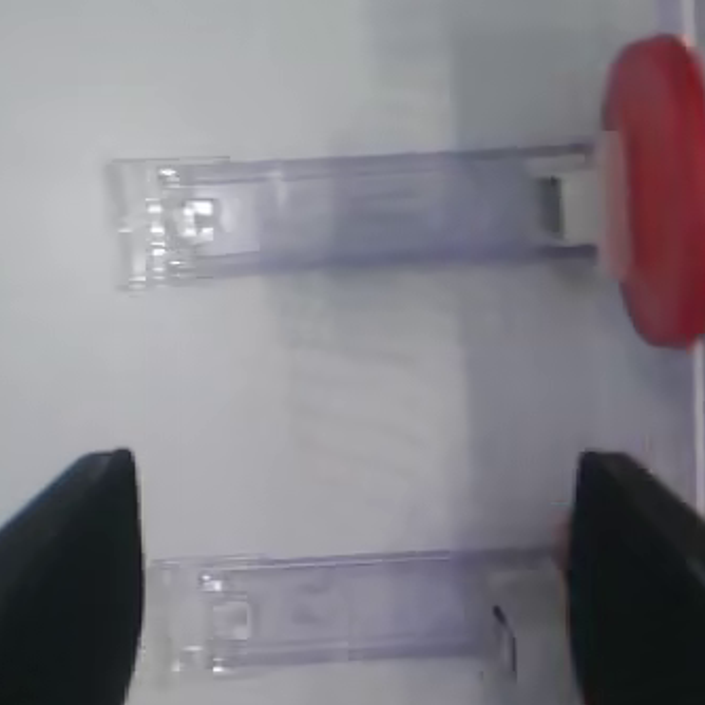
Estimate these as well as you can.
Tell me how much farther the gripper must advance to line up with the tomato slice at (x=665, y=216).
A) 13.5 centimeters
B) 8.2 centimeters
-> A)
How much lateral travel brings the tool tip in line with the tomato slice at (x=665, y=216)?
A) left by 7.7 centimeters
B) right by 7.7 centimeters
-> B)
